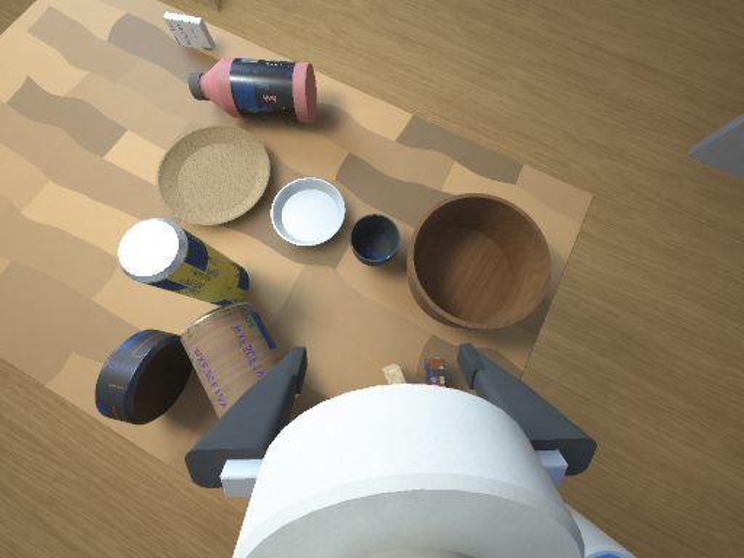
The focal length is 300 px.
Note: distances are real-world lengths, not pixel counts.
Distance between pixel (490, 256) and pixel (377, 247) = 14 centimeters
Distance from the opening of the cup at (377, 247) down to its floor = 4 centimeters
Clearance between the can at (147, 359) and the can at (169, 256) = 4 centimeters
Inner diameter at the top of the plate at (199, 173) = 14 centimeters
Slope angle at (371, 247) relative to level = 0 degrees
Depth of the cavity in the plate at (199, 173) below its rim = 1 centimeter
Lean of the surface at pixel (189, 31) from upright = 0 degrees
